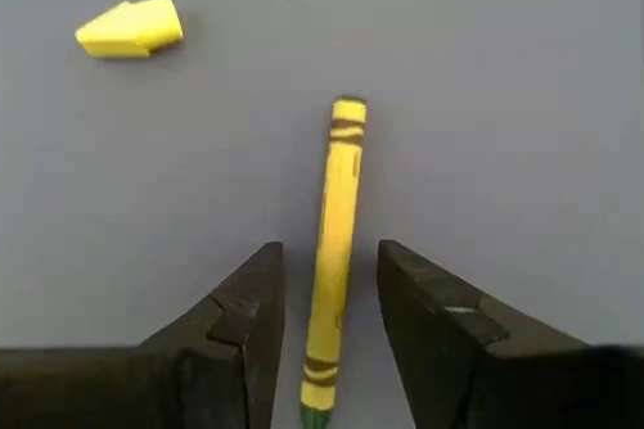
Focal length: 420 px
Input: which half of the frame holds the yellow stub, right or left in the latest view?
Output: left
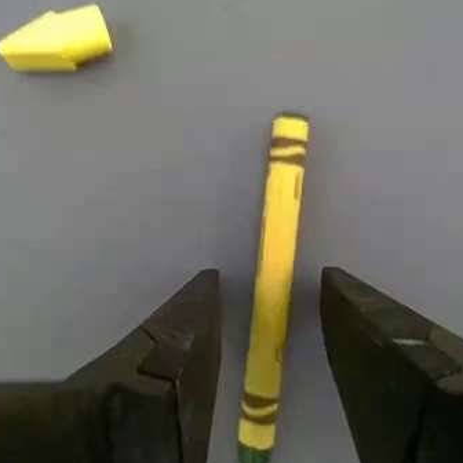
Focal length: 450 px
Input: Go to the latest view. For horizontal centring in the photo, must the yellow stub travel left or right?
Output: right
